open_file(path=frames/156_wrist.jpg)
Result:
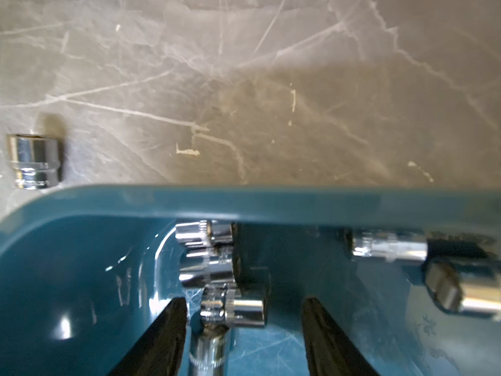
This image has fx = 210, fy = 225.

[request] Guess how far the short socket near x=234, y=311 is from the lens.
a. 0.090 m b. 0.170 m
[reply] a
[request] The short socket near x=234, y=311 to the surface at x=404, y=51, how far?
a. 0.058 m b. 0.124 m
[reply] b
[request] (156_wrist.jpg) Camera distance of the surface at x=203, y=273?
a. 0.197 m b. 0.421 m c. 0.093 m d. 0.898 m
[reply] c
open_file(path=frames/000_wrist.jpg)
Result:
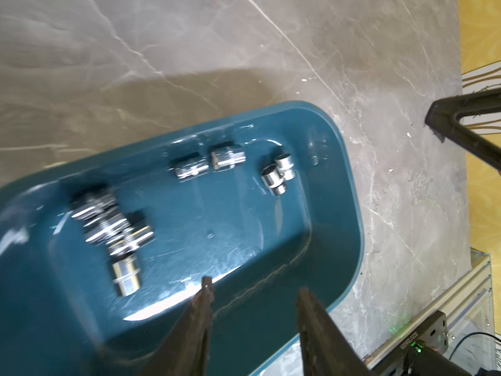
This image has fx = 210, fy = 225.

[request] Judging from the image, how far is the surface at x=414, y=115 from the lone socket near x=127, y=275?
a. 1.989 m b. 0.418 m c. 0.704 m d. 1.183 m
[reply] b
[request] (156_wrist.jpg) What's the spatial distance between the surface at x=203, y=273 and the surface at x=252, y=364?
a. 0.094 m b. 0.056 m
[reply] b
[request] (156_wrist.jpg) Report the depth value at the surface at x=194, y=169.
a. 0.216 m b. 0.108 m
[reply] b
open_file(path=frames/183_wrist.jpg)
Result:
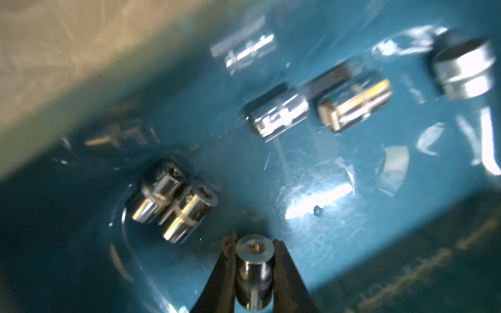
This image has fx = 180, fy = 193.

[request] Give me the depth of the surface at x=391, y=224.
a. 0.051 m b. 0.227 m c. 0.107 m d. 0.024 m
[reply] c
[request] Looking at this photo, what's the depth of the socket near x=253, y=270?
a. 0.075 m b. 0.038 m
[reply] a
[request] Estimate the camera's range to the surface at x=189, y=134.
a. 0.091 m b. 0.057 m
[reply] a
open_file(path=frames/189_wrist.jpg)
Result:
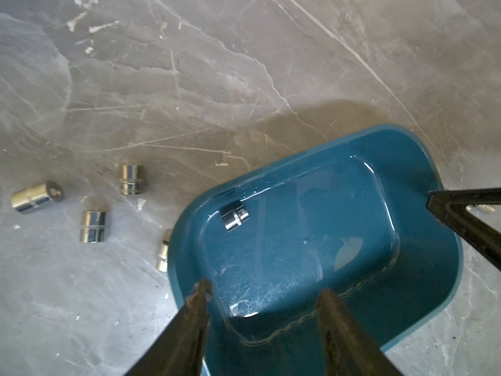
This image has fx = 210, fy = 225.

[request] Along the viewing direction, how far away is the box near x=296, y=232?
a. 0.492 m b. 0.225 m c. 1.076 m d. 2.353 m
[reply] b
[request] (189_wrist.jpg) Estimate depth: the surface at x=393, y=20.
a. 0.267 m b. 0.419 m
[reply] a
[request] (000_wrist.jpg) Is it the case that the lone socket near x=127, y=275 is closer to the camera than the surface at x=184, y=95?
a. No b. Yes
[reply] b
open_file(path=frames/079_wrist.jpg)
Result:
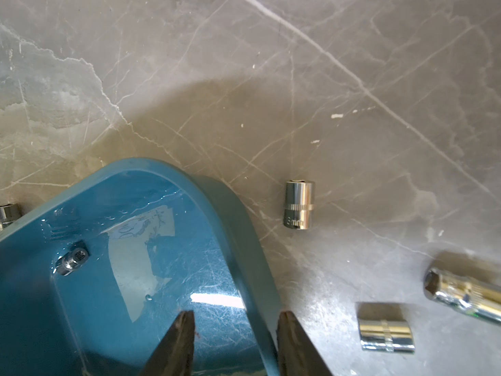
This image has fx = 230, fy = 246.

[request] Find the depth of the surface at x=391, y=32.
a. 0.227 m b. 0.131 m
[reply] b
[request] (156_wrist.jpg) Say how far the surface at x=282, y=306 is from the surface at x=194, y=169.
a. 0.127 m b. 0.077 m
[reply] b
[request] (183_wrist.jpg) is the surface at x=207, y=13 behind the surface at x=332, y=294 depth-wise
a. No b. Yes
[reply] a
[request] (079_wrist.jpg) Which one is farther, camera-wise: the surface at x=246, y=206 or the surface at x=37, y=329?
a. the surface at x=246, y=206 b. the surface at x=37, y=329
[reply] b
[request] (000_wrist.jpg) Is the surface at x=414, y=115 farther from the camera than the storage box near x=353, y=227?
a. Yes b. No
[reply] a
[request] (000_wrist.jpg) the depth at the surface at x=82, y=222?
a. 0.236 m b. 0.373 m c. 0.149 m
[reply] c
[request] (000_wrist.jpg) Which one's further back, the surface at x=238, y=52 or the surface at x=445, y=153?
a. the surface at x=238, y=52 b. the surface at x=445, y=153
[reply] b
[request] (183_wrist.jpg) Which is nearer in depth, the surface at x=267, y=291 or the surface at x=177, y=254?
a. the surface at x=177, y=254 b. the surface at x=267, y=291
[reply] b
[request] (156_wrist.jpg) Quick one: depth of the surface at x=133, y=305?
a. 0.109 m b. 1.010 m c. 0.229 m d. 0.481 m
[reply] a
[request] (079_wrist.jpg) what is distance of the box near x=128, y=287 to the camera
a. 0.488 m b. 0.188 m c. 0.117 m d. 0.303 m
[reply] b
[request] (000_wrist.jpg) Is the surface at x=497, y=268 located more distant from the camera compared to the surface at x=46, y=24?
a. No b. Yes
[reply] b
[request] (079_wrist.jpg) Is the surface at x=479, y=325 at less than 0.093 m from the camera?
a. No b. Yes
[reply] a
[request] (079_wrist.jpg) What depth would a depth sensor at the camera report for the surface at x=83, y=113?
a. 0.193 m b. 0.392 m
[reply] a
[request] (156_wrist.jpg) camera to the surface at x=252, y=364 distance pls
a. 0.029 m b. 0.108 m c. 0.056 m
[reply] b
